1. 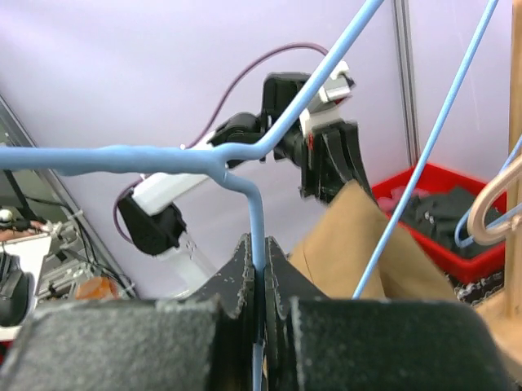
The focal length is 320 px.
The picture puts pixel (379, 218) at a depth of 13.9 inches.
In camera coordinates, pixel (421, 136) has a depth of 41.3 inches.
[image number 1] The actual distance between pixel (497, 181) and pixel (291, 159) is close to 9.6 inches.
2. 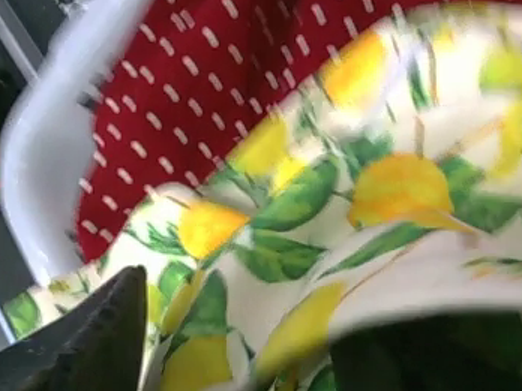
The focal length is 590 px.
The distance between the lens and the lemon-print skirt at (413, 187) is 5.2 inches.
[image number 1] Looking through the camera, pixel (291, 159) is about 18.0 inches away.
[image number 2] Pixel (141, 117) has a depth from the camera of 8.5 inches.
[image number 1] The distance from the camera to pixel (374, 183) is 43.8 inches.
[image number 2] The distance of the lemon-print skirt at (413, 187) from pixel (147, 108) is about 4.6 inches.
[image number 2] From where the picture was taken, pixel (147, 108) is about 8.5 inches away.
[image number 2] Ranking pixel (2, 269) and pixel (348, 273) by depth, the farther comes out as pixel (2, 269).
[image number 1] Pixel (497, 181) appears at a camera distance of 12.3 inches.
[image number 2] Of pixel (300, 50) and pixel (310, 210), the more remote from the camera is pixel (300, 50).
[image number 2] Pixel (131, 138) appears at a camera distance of 8.6 inches.
